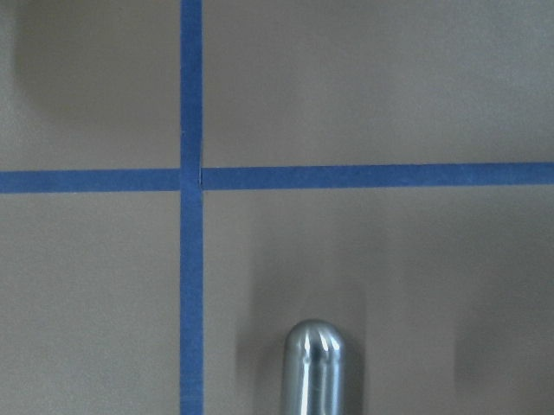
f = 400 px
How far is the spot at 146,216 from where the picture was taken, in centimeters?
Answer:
~17.6 centimeters
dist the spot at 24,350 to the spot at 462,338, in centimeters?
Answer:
~18.8 centimeters
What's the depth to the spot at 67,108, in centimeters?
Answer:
~18.0 centimeters
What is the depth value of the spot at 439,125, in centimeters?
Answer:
~17.6 centimeters
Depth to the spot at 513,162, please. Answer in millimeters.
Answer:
~175 millimeters
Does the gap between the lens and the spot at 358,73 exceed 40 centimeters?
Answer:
No
